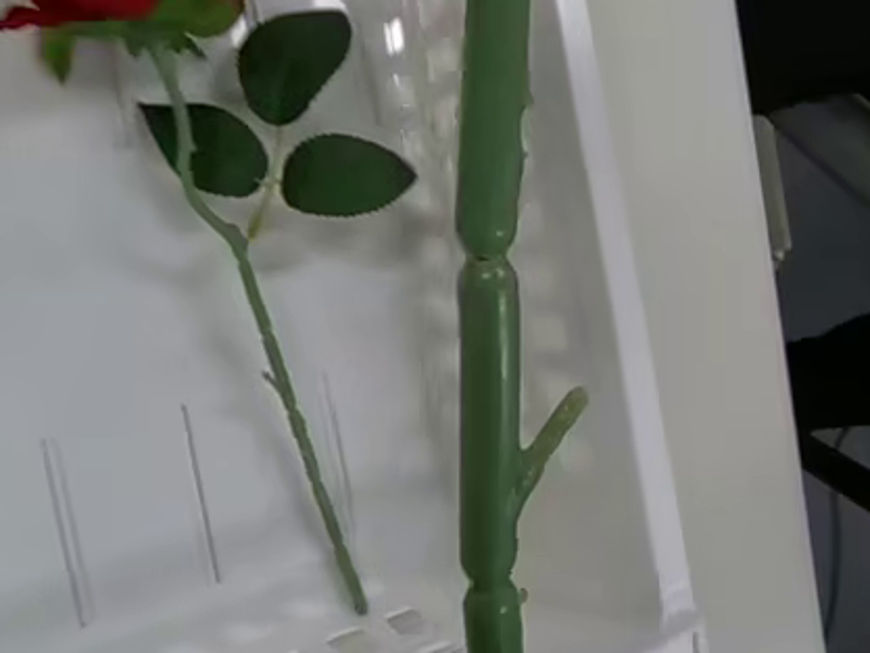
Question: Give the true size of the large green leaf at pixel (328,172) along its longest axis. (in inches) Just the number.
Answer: 2.1

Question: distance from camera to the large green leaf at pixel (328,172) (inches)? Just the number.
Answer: 12.5

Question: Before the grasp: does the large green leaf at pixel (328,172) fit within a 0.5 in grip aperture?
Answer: No.

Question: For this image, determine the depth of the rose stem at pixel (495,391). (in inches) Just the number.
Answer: 3.4

